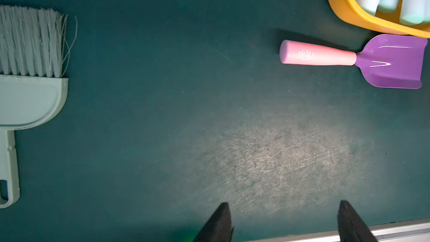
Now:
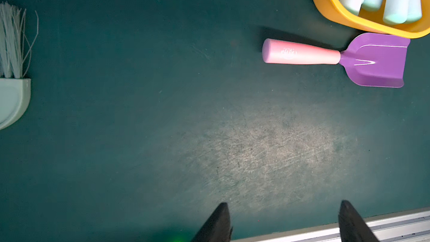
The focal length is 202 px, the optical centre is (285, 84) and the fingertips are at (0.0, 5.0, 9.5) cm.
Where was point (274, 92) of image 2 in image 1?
[290, 92]
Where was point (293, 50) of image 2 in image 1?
[310, 51]
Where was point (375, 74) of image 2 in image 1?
[391, 75]
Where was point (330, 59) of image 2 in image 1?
[345, 61]
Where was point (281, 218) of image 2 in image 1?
[296, 220]
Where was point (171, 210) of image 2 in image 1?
[190, 207]
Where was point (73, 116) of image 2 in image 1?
[103, 114]
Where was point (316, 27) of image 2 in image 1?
[332, 29]
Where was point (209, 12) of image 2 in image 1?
[229, 15]
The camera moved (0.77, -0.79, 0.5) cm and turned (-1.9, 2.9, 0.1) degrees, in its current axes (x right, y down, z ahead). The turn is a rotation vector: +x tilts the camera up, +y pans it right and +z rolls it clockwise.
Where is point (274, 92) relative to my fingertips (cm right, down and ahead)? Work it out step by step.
Match in image 1: (290, 92)
Lens distortion: small
Corrected for the turn = (290, 92) rotated by (1.9, -2.9, -0.1) degrees = (280, 85)
Shift in y = 85 - 92 = -7 px, too small to triangulate
Depth by eye ≈ 26.5 cm
Right of the camera = (x - centre x) × depth / focal length = (274 - 285) × 26.5 / 202 = -1.4 cm
Down from the camera = (y - centre y) × depth / focal length = (92 - 84) × 26.5 / 202 = 1.0 cm
Offset = (right, down, depth) - fingertips = (-1.4, 1.0, 26.5) - (0.0, 5.0, 9.5) = (-1.4, -4.0, 17.0) cm
Between the fingers? no
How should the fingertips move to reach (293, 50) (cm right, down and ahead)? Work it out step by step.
Match in image 1: (310, 51)
Lens distortion: small
Corrected for the turn = (310, 51) rotated by (1.9, -2.9, -0.1) degrees = (300, 44)
Shift in x = 300 - 293 = 7 px, too small to triangulate
Depth by eye ≈ 23.6 cm
Right of the camera ≈ 1.0 cm
Down from the camera ≈ -3.7 cm
Offset = (right, down, depth) - fingertips = (1.0, -3.7, 23.6) - (0.0, 5.0, 9.5) = (1.0, -8.7, 14.1) cm
Between the fingers? no
